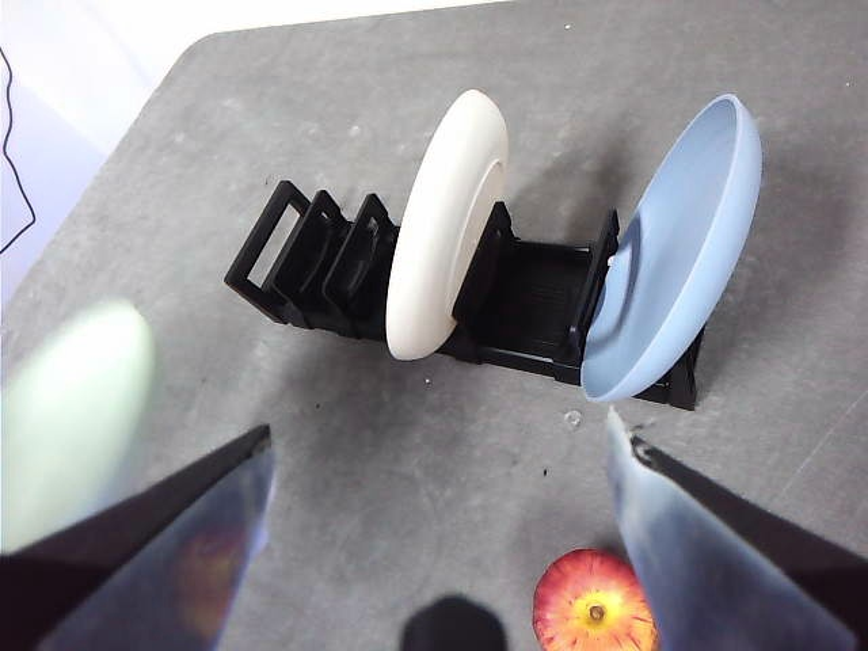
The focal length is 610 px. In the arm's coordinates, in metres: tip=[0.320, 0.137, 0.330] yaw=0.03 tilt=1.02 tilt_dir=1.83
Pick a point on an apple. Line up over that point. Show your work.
Apple: pixel (594, 616)
Where the gripper would land: (599, 627)
Gap right in the picture: about -0.002 m
Gap up in the picture: about 0.006 m
Picture right, in the arm's axes = (cos(yaw), sin(yaw)) = (cos(0.03), sin(0.03)) = (1.000, 0.030)
Picture up, in the arm's axes = (-sin(yaw), cos(yaw)) = (-0.030, 1.000)
Move = gap right * picture right + gap up * picture up = -0.002 * (1.000, 0.030) + 0.006 * (-0.030, 1.000) = (-0.002, 0.006) m
Target = tip + move = (0.320, 0.137) + (-0.002, 0.006) = (0.318, 0.143) m
Distance to move = sqrt((-0.002)^2 + 0.006^2) = 0.006 m
Already lined up (within 0.02 m)? 0.006 < 0.02, so yes
